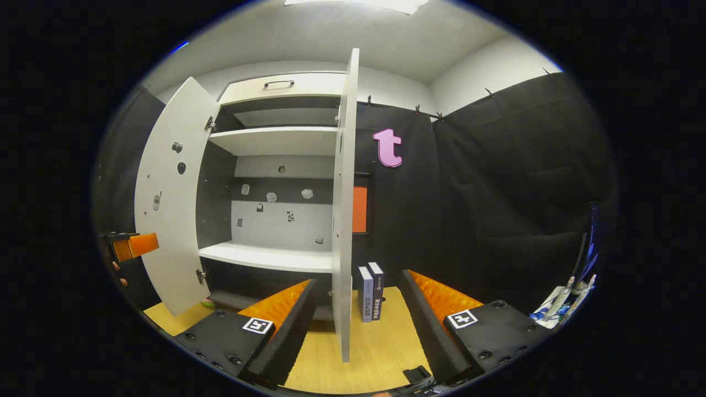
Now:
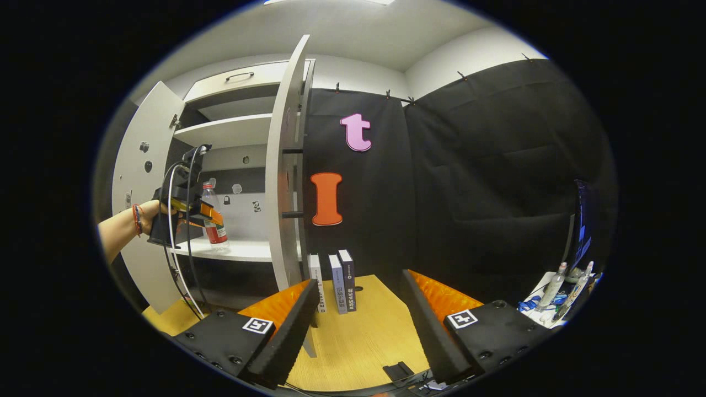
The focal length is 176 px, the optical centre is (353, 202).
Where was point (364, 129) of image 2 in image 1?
[395, 145]
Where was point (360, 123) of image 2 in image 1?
[392, 138]
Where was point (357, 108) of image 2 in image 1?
[388, 122]
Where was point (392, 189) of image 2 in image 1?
[420, 204]
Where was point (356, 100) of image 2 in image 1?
[387, 114]
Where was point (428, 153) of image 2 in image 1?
[455, 170]
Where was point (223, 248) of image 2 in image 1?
[254, 255]
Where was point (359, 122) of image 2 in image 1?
[391, 137]
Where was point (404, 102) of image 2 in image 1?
[432, 118]
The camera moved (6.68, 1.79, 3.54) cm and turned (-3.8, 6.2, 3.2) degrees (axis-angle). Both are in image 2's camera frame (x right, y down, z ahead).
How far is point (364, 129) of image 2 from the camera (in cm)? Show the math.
In image 1: (395, 145)
Lens distortion: too large to triangulate
Depth by eye: about 108.9 cm
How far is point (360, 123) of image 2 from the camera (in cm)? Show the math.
In image 1: (392, 138)
Lens distortion: too large to triangulate
Depth by eye: about 107.9 cm
